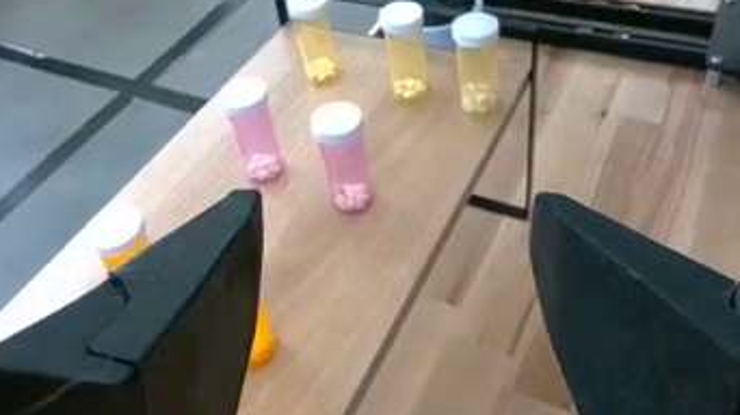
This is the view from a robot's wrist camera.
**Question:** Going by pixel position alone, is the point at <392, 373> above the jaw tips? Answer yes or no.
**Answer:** No.

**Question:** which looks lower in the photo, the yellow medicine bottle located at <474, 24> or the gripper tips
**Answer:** The gripper tips.

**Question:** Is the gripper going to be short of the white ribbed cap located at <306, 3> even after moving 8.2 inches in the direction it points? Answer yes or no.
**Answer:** Yes.

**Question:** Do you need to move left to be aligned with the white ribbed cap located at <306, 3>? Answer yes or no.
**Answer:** Yes.

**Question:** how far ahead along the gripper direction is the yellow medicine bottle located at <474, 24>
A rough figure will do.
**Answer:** 12 inches.

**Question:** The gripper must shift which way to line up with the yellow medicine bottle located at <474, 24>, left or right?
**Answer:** Right.

